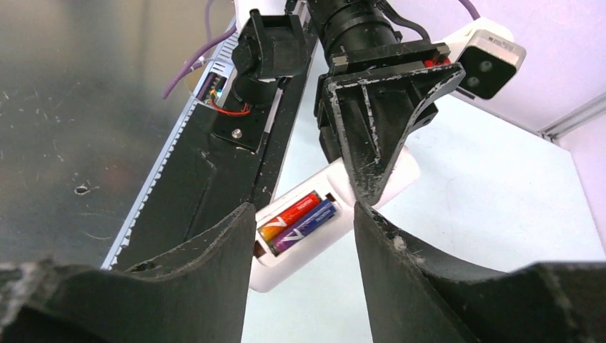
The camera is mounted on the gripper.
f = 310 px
[INFO] lateral correction for the remote near (309, 249): 0.3 cm to the right
[INFO] the remote near (309, 249) along-axis offset from the jaw tips: 0.5 cm
